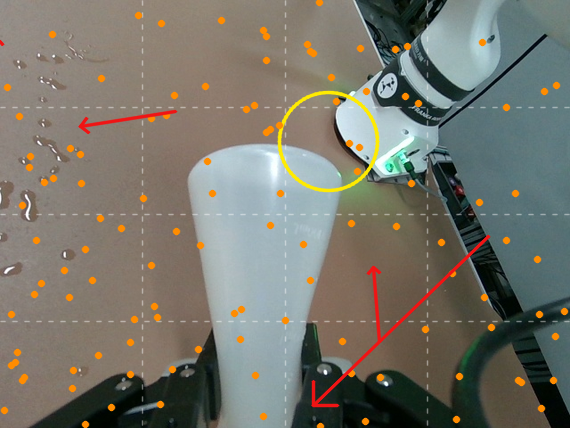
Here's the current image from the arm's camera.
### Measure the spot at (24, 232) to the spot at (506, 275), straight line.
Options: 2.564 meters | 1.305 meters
1.305 meters

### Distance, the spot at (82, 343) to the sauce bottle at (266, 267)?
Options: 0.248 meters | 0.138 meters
0.248 meters

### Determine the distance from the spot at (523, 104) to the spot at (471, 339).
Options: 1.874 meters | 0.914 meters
0.914 meters

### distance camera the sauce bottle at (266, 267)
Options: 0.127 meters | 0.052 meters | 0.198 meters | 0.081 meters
0.127 meters

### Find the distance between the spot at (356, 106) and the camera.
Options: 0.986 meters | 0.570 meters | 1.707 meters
0.570 meters

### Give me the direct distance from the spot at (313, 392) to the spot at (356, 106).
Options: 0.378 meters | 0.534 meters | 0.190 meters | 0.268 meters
0.534 meters

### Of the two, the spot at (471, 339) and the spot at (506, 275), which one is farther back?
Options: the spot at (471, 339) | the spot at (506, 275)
the spot at (506, 275)

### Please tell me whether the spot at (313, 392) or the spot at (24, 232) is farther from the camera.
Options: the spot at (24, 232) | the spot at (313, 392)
the spot at (24, 232)

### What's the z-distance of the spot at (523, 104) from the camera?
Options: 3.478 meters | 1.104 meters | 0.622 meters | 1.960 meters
1.104 meters

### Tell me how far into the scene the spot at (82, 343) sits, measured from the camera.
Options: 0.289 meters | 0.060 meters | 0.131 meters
0.289 meters

